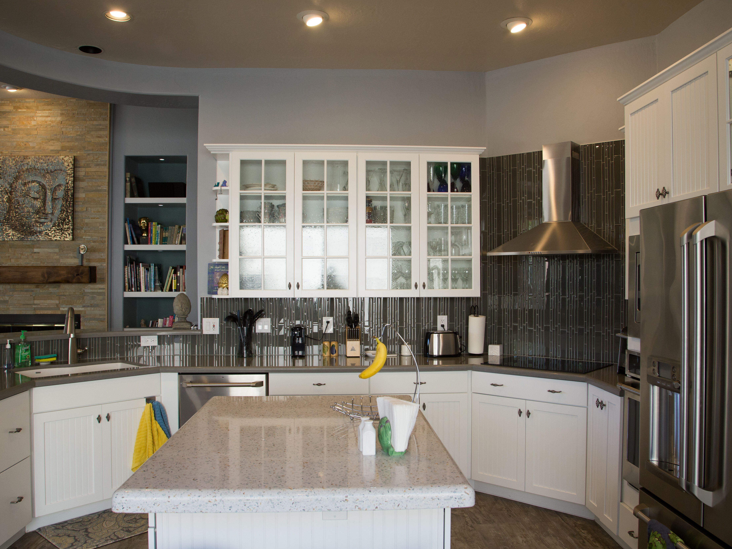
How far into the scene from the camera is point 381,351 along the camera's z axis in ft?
6.50

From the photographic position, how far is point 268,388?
358cm

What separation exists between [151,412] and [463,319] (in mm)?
2298

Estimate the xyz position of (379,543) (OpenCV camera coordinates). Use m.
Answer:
(0.04, 0.82, 1.64)

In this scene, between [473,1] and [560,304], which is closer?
[473,1]

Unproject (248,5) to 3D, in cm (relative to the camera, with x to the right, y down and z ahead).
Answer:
(-68, -158, 318)

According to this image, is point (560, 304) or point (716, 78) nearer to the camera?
point (716, 78)

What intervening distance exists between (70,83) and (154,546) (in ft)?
11.7

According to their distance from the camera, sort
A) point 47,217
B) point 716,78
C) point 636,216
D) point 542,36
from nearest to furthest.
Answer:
1. point 716,78
2. point 636,216
3. point 542,36
4. point 47,217

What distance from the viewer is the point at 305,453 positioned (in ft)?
5.74

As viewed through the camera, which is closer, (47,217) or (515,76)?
(515,76)

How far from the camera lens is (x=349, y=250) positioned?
3.92 m

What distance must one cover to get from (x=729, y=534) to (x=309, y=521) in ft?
4.59

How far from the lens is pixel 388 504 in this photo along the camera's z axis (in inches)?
56.5

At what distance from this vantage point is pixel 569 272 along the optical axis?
3780mm

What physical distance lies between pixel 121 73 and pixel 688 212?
3963mm

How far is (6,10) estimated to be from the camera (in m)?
3.30

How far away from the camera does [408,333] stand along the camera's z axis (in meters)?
4.19

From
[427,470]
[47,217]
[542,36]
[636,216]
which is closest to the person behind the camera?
[427,470]

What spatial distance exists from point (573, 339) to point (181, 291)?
158 inches

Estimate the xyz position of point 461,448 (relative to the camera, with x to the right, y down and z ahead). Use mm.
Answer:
(648, 1171, 3598)

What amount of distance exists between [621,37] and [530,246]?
5.04ft

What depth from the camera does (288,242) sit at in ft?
12.8
